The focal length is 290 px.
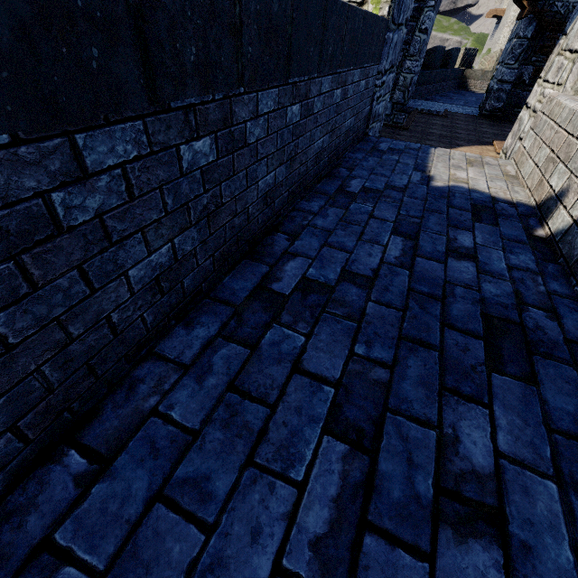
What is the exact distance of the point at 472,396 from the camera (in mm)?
1626

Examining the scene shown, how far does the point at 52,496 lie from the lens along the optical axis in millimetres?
1152

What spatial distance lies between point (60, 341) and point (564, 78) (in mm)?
7208

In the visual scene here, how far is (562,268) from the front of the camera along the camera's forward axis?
2.63 m

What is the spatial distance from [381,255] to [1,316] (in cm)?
248

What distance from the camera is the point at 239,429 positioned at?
54.3 inches

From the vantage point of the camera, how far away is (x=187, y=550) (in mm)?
1061

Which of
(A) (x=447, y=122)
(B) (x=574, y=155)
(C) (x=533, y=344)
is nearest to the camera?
(C) (x=533, y=344)

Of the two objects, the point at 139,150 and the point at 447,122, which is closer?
the point at 139,150

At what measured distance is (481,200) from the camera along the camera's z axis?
3721 mm

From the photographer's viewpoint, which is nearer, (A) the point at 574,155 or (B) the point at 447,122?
(A) the point at 574,155

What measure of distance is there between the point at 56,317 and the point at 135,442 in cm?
65

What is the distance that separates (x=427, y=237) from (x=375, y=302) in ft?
3.99

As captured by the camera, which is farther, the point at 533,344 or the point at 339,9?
the point at 339,9

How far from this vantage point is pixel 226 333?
6.01 feet

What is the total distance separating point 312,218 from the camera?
307cm

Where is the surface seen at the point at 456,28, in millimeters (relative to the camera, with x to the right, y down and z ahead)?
(35941, -55897, 62000)

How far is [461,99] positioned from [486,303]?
1740 cm

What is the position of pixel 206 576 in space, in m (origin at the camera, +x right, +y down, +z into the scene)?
(-0.29, 1.01, 1.01)

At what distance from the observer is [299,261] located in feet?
8.05

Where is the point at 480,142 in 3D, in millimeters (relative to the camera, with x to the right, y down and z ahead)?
(5268, -4029, 7934)

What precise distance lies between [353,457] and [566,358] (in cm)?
160

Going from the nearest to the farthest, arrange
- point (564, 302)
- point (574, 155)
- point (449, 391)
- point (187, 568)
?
point (187, 568) < point (449, 391) < point (564, 302) < point (574, 155)
